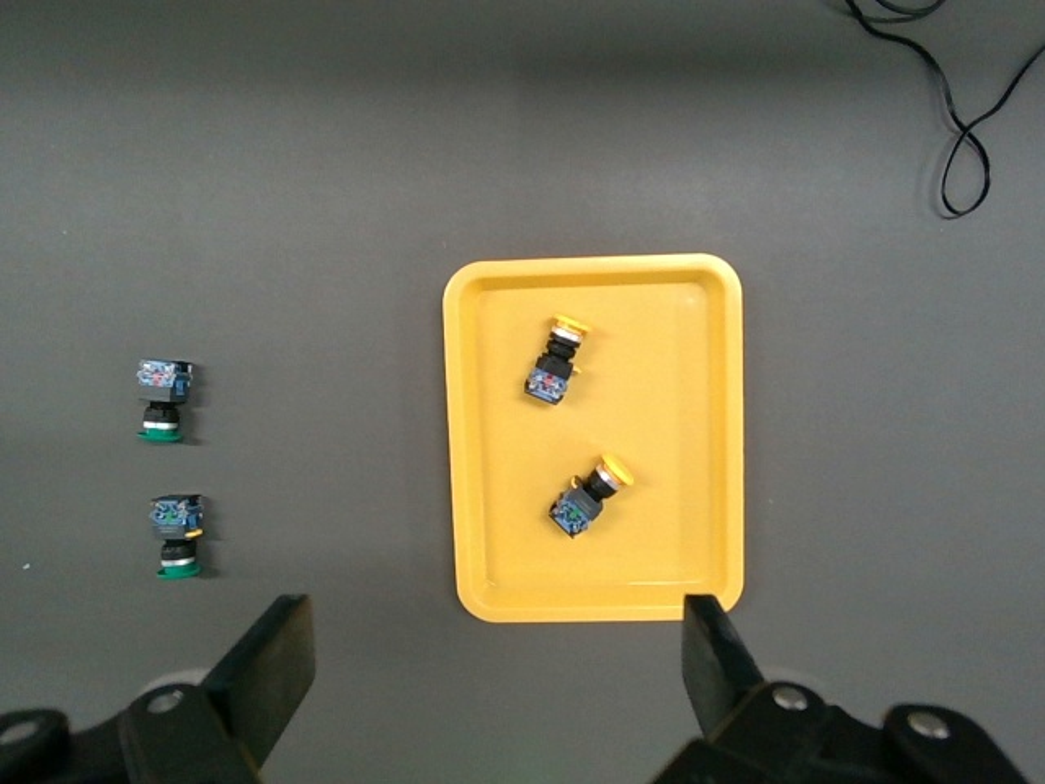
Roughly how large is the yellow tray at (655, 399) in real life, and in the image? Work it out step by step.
True span ≈ 33.3 cm
Opposite edges: (590, 259), (600, 620)
Span in the image = √((600 - 590)² + (620 - 259)²) = 361 px
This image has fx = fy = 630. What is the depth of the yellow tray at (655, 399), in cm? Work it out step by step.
Distance from the camera = focal length × true span / span in the image = 630 × 33.3 / 361 = 58.1 cm
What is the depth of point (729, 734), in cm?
9.4
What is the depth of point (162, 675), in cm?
64.9
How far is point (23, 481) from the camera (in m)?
0.64
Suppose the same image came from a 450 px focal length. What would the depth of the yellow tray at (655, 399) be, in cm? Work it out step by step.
Distance from the camera = focal length × true span / span in the image = 450 × 33.3 / 361 = 41.5 cm
